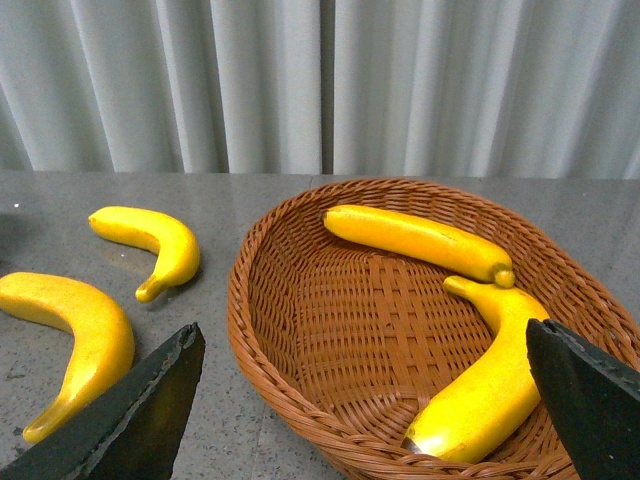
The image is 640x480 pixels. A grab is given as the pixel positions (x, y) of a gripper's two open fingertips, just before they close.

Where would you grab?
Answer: [[136, 262], [204, 239]]

